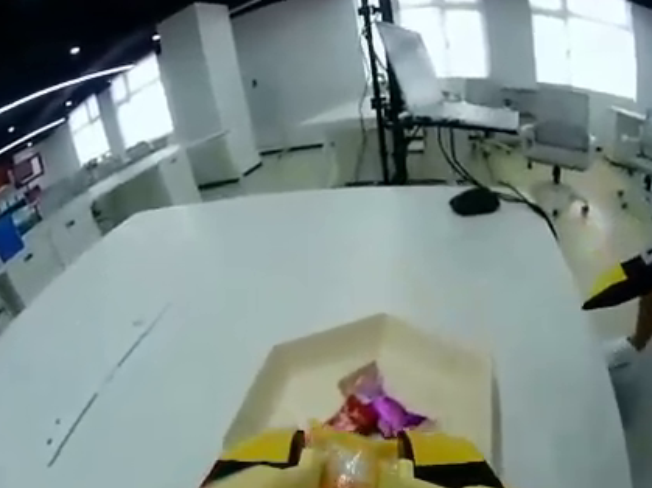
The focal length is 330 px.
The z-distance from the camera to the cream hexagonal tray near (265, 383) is 27 cm.
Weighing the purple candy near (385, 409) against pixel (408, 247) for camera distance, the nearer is the purple candy near (385, 409).
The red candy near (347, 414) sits 23 cm from the camera.
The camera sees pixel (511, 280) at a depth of 36 cm.
